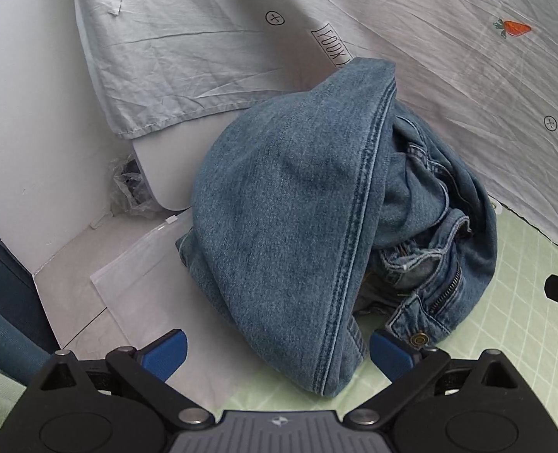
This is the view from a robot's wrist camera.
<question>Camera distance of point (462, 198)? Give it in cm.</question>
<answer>24 centimetres.</answer>
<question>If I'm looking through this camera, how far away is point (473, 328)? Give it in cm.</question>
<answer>27 centimetres.</answer>
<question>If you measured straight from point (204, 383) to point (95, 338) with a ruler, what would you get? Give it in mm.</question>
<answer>141 millimetres.</answer>
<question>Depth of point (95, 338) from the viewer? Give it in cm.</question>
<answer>26 centimetres.</answer>
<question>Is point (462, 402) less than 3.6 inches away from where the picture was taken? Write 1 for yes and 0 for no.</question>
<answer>1</answer>
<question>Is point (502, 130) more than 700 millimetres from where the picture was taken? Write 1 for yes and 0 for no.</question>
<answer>0</answer>
